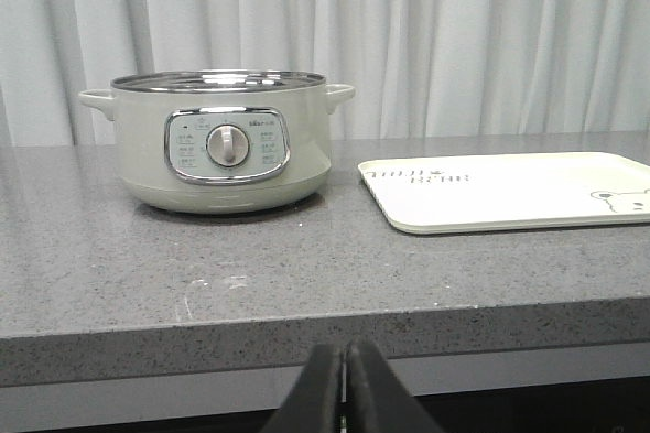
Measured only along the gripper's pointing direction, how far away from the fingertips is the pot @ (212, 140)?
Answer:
16.5 inches
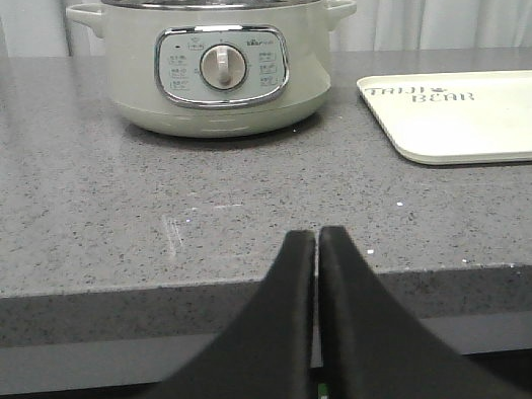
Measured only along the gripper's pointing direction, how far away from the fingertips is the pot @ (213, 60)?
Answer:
13.2 inches
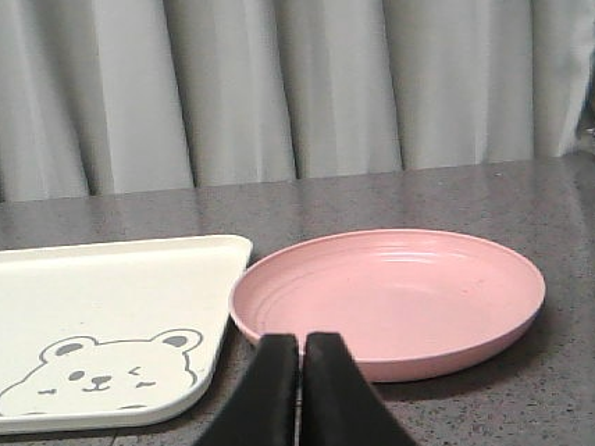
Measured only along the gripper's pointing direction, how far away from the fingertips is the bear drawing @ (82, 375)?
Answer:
9.9 inches
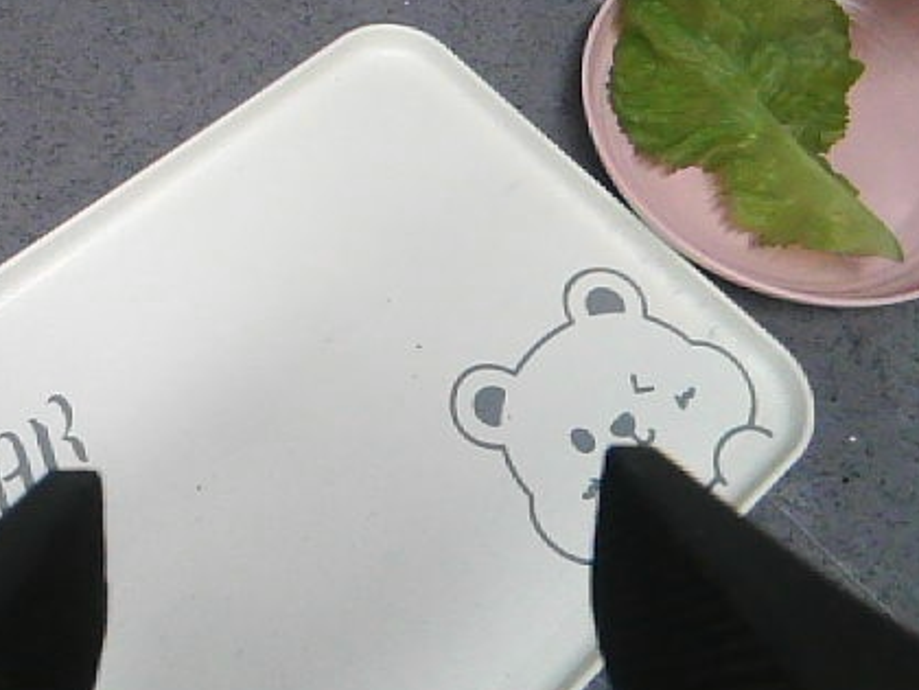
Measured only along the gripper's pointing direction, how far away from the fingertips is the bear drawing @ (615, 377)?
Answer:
11.5 inches
